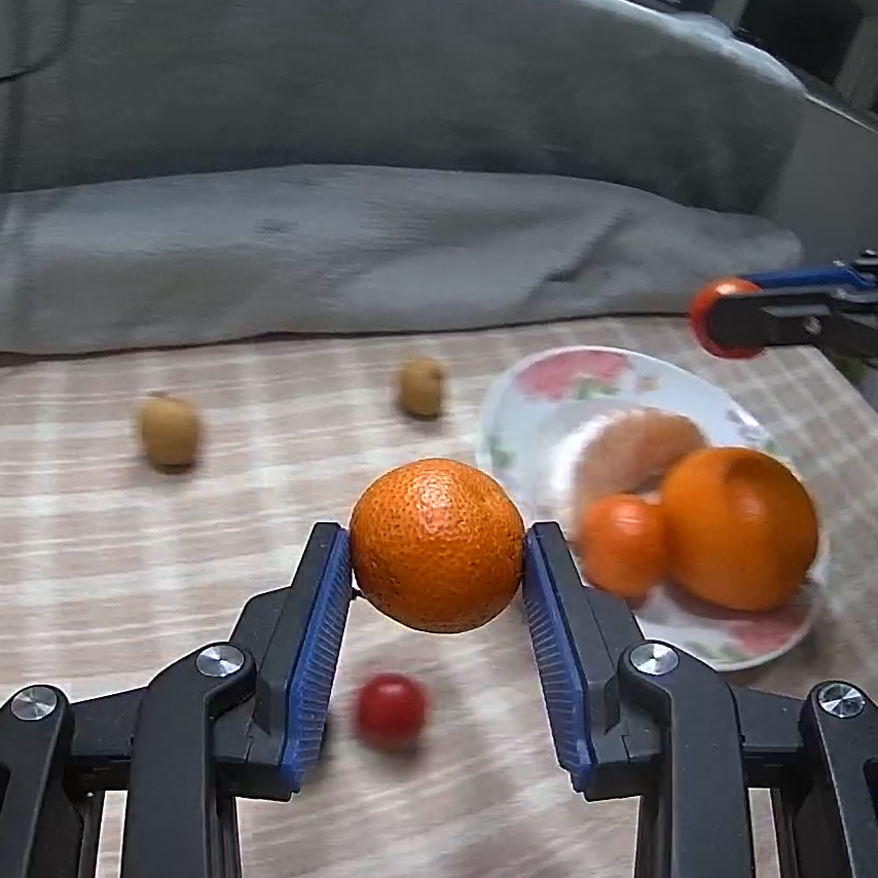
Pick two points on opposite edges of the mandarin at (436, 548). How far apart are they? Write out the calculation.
Real span ~ 3.4 cm
Edges: (436, 459), (436, 633)
Span in the image = 633 - 459 = 174 px
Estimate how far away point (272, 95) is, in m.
0.28
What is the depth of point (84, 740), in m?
0.06
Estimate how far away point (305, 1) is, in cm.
25.5
